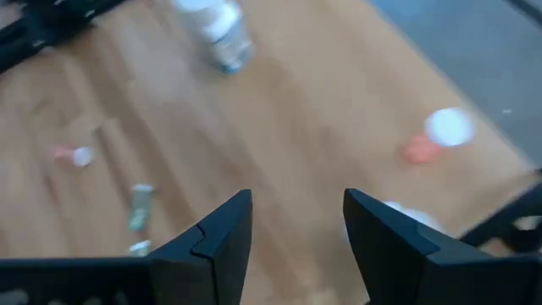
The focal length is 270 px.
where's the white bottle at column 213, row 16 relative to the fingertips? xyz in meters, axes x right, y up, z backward (-0.060, 0.128, -0.108)
